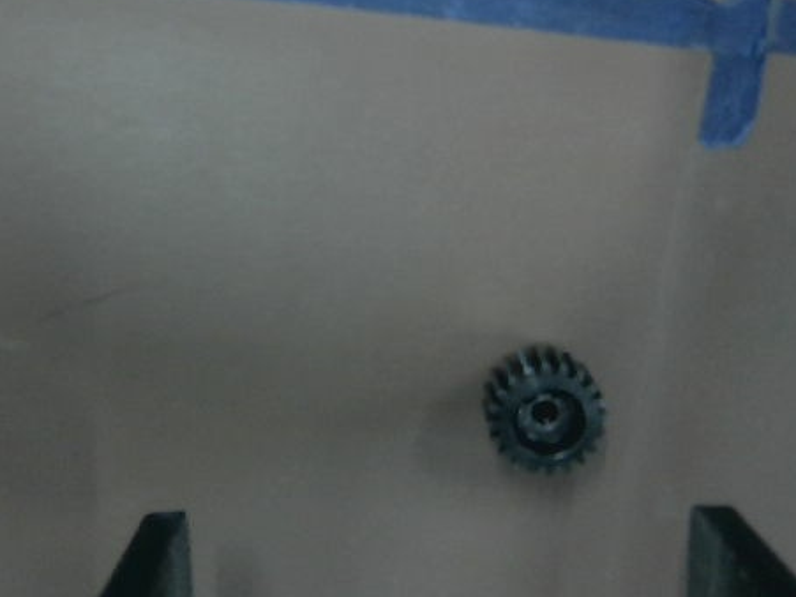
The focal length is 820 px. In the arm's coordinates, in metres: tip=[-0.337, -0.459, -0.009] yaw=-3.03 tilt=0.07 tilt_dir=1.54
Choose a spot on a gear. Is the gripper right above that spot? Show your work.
Gear: at (544, 407)
Going straight down, the gripper lands at: (433, 525)
Error right in the picture ≈ 0.020 m
Error up in the picture ≈ 0.027 m
Picture right, in the arm's axes = (cos(yaw), sin(yaw)) = (cos(-3.03), sin(-3.03)) = (-0.994, -0.111)
Picture up, in the arm's axes = (-sin(yaw), cos(yaw)) = (0.111, -0.994)
Move = error right · picture right + error up · picture up = 0.020 · (-0.994, -0.111) + 0.027 · (0.111, -0.994) = (-0.017, -0.029) m
Target = tip + move = (-0.337, -0.459) + (-0.017, -0.029) = (-0.354, -0.488) m
Length of the move = √((-0.017)² + (-0.029)²) = 0.034 m
Lined up (within 0.02 m)? 0.034 ≥ 0.02, so no
